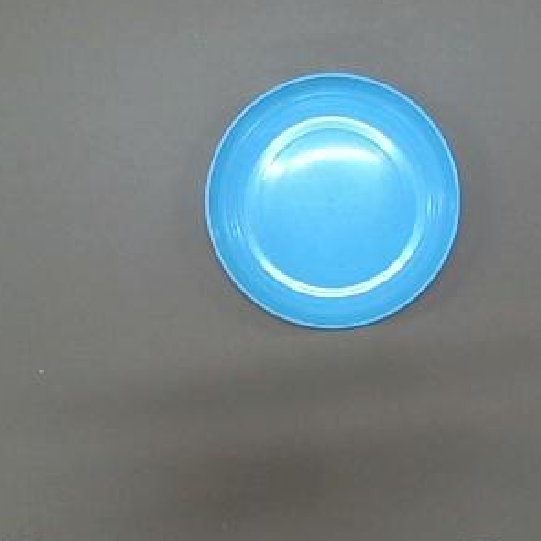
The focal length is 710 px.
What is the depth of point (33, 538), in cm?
60.6
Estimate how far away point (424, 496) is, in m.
0.602
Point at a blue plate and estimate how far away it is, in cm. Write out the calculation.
Location: (334, 176)
Opposite edges: (206, 200), (459, 200)
Size in pixels = 459 - 206 = 253 px
Actual size ≈ 19.8 cm
Distance from the camera = focal length * actual size / size in pixels = 710 * 19.8 / 253 = 55.6 cm
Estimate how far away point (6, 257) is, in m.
0.580
